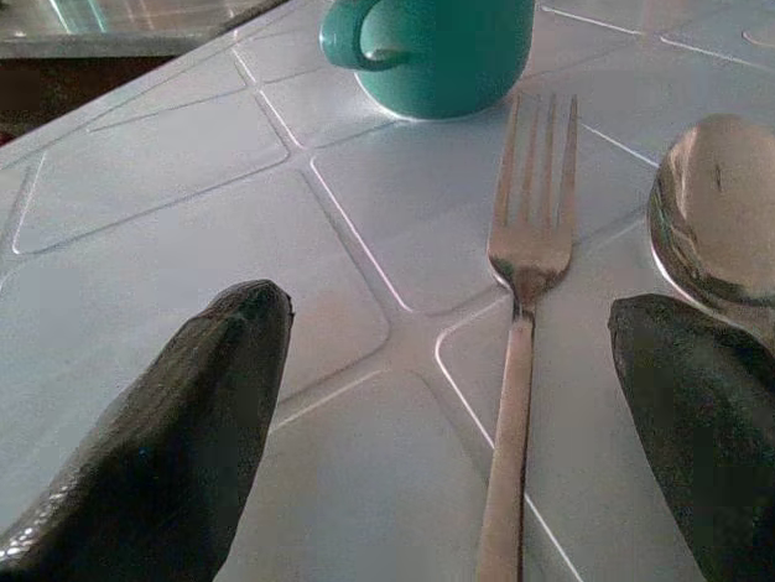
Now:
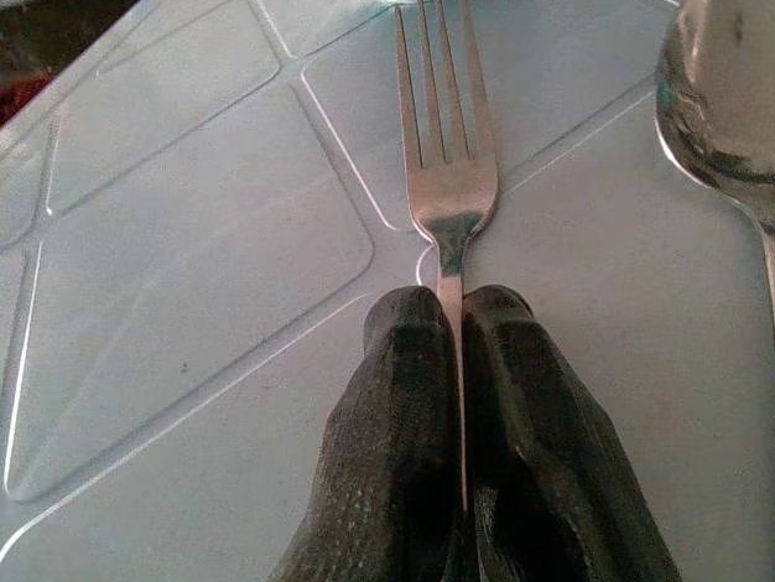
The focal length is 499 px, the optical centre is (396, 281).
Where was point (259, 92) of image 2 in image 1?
[265, 173]
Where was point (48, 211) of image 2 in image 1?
[15, 250]
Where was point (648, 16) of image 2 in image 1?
[625, 166]
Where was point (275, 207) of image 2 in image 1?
[283, 277]
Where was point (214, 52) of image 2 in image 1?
[218, 132]
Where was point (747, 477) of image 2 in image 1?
out of view
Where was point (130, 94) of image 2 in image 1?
[122, 155]
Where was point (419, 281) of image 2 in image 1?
[439, 362]
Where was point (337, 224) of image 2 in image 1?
[351, 301]
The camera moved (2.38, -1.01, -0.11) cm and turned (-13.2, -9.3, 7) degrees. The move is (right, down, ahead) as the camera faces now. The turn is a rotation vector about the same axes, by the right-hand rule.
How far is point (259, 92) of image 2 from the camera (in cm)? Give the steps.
In image 1: (265, 173)
Lens distortion: small
Corrected for the turn = (265, 173) rotated by (13.2, 9.3, -7) degrees = (322, 63)
Shift in x = 322 - 259 = 63 px
Pixels from centre = 322 - 396 = -74 px
Depth = (focal length × move right - pixels from centre × move ahead) / shift = (499 × 2.38 - (-74) × (-0.11)) / 63 = (1187.62 - 8.14) / 63 = 1179.48 / 63 = 18.7 cm
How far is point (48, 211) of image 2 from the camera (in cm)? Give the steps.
In image 1: (15, 250)
Lens distortion: small
Corrected for the turn = (15, 250) rotated by (13.2, 9.3, -7) degrees = (114, 180)
Shift in x = 114 - 48 = 66 px
Pixels from centre = 114 - 396 = -282 px
Depth = (focal length × move right - pixels from centre × move ahead) / shift = (499 × 2.38 - (-282) × (-0.11)) / 66 = (1187.62 - 31.02) / 66 = 1156.6 / 66 = 17.5 cm
